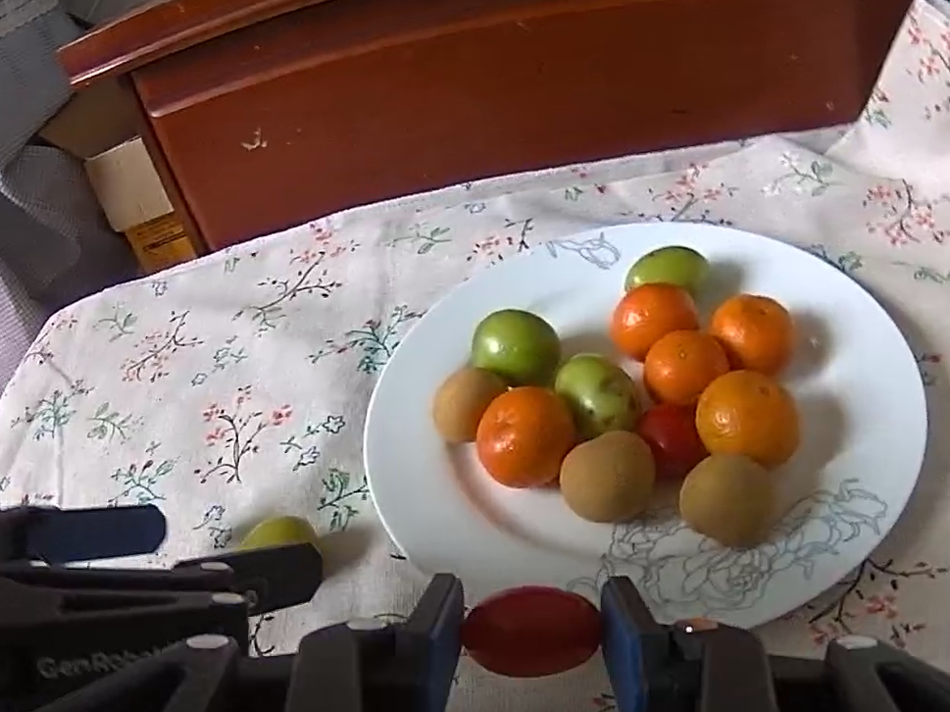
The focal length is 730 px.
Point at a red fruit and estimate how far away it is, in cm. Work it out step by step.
Position in the image: (531, 631)
Opposite edges: (531, 585), (531, 678)
Size in the image = 678 - 585 = 93 px
Physical size ≈ 1.8 cm
Distance from the camera = focal length * physical size / size in the image = 730 * 1.8 / 93 = 14.1 cm
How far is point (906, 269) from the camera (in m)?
0.29
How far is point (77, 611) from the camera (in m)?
0.13
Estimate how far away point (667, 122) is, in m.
0.36
